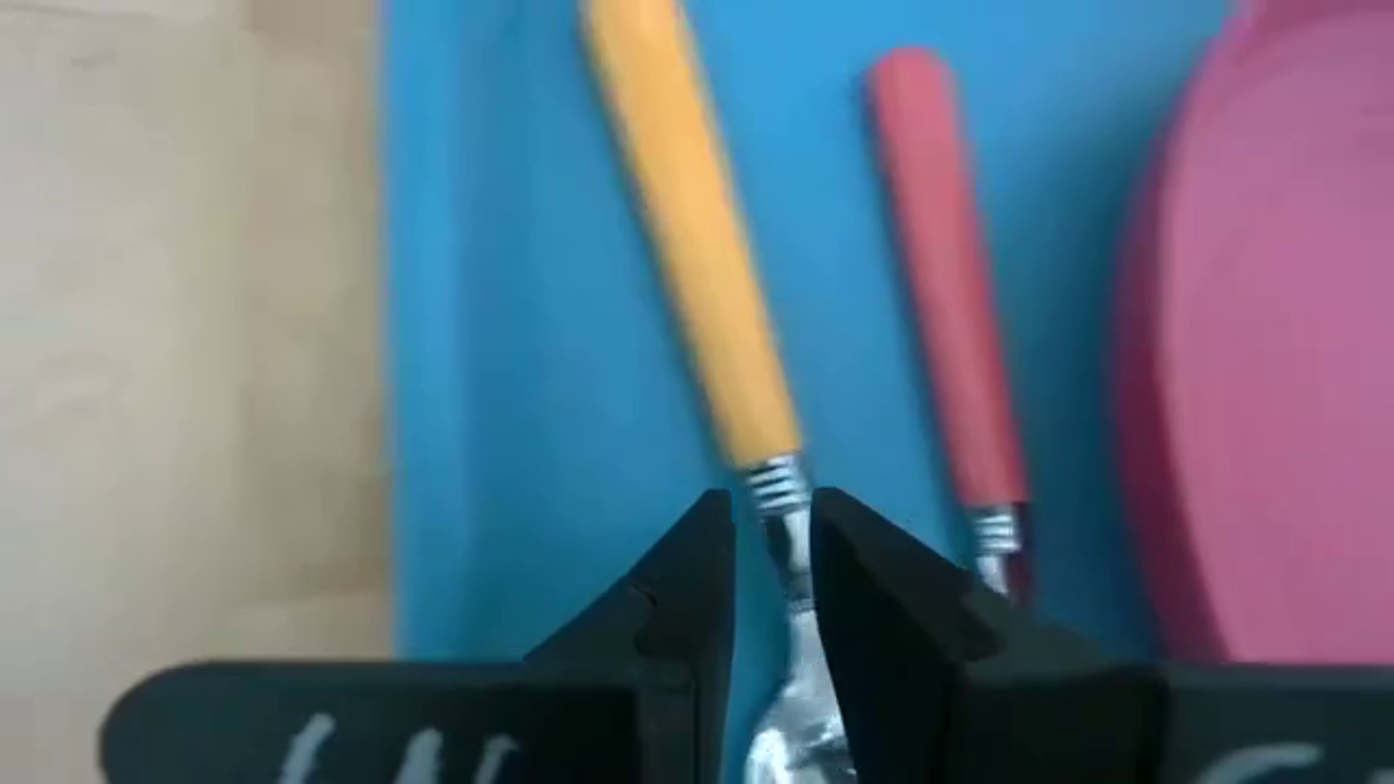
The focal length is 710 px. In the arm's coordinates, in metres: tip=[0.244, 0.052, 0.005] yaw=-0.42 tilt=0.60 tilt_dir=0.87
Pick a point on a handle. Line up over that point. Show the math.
Handle: pixel (911, 83)
Spot straight below the gripper: (752, 517)
Error right in the image ~ 0.034 m
Error up in the image ~ 0.088 m
Image right, in the arm's axes = (cos(yaw), sin(yaw)) = (cos(-0.42), sin(-0.42)) = (0.913, -0.408)
Image up, in the arm's axes = (-sin(yaw), cos(yaw)) = (0.408, 0.913)
Move = error right * image right + error up * image up = 0.034 * (0.913, -0.408) + 0.088 * (0.408, 0.913) = (0.067, 0.066) m
Target = tip + move = (0.244, 0.052) + (0.067, 0.066) = (0.311, 0.118) m
Distance to move = sqrt(0.067**2 + 0.066**2) = 0.094 m
Lined up to begin with (within 0.02 m)? 0.094 >= 0.02, so no
